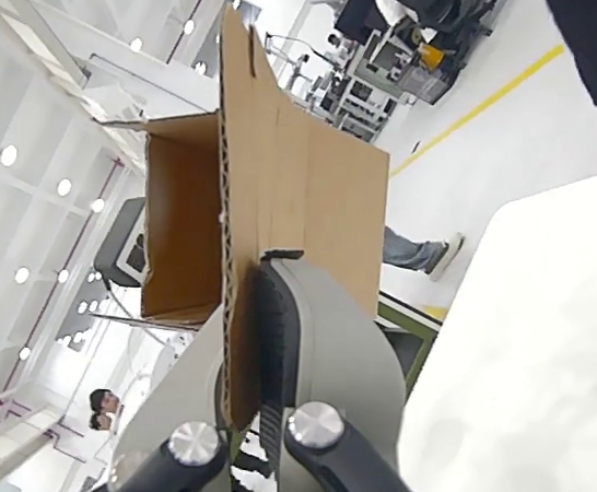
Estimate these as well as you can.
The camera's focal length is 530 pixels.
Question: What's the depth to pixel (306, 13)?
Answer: 5.83 metres

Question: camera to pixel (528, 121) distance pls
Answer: 2.27 metres

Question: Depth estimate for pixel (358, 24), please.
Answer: 3.48 metres

